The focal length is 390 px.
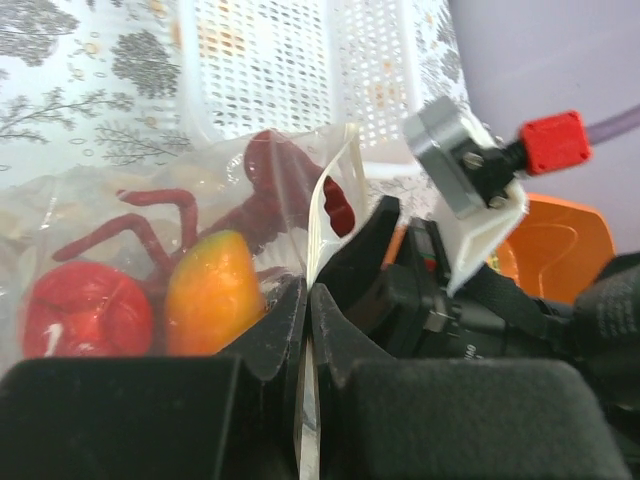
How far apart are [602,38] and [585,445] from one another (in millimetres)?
752

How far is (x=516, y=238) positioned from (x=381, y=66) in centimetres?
37.7

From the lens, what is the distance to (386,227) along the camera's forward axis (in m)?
0.204

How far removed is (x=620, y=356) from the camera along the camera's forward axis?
14.6 cm

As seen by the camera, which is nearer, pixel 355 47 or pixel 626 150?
pixel 355 47

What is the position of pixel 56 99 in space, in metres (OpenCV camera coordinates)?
(-0.203, -0.115, 0.308)

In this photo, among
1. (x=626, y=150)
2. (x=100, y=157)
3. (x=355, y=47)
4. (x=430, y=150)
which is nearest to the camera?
(x=430, y=150)

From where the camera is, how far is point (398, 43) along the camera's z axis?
43.3cm

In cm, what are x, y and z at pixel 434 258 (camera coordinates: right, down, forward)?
(5.4, 0.7, 17.3)

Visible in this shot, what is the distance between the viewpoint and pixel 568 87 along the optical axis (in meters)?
0.615

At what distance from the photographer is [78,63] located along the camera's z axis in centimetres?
32.0

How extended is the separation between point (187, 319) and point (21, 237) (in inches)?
6.54

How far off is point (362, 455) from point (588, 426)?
18 millimetres

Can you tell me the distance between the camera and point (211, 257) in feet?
0.714

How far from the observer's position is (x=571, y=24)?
59.8 centimetres

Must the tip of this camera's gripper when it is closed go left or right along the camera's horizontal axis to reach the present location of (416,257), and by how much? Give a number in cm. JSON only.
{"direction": "right", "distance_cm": 4.6}

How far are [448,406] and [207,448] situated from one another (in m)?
0.019

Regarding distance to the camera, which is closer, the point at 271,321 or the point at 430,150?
the point at 271,321

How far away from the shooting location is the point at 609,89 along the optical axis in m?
0.578

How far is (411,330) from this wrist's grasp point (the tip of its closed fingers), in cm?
4.2

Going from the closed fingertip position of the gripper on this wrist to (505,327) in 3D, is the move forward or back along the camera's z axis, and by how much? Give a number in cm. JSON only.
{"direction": "forward", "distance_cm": 3.1}

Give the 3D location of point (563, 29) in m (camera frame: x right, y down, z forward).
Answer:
(0.394, -0.336, 0.607)

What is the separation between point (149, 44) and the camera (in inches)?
14.07

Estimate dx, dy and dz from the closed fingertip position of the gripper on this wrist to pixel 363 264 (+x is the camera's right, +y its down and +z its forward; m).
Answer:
(0.029, -0.007, 0.062)

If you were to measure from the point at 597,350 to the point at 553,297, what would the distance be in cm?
55.3

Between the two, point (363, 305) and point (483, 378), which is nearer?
point (483, 378)

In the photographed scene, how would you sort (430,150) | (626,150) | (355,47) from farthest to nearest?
(626,150) → (355,47) → (430,150)
